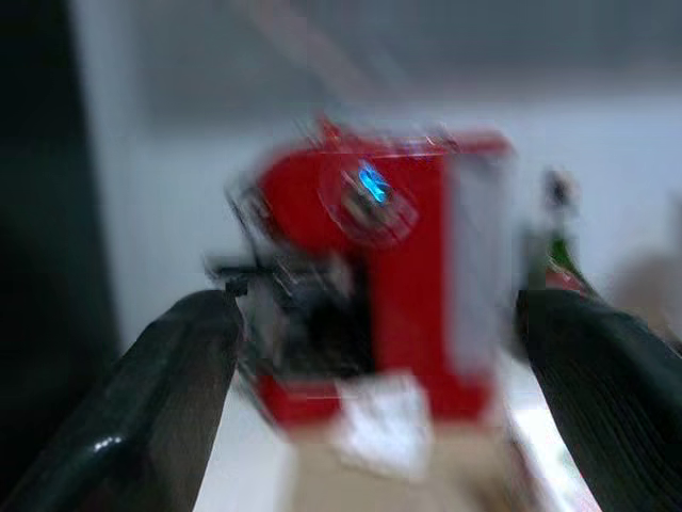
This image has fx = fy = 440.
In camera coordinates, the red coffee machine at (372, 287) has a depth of 38.8 centimetres.
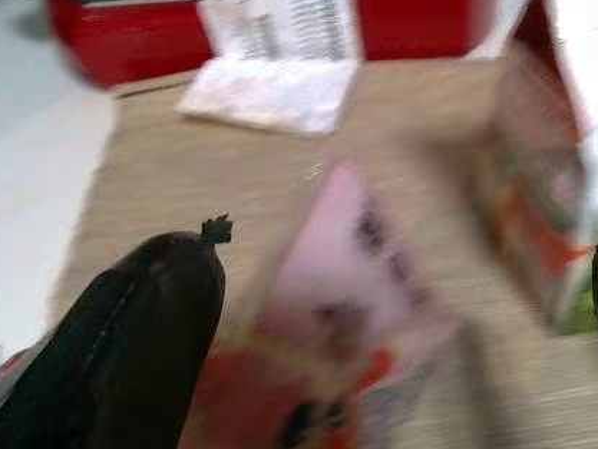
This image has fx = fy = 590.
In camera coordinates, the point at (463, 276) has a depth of 18.0 centimetres.
